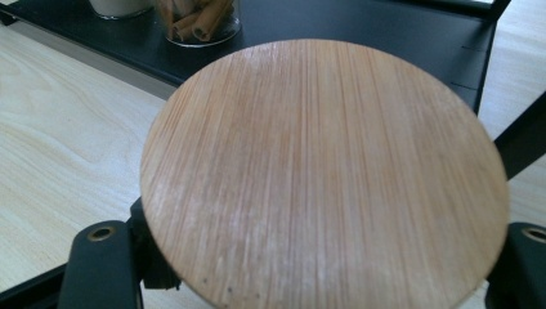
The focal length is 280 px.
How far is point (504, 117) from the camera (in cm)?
17.9
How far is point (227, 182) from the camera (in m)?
0.063
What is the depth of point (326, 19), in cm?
23.7
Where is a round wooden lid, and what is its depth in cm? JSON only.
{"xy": [325, 189], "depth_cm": 6.2}
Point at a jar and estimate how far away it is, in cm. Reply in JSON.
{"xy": [201, 22], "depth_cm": 20.2}
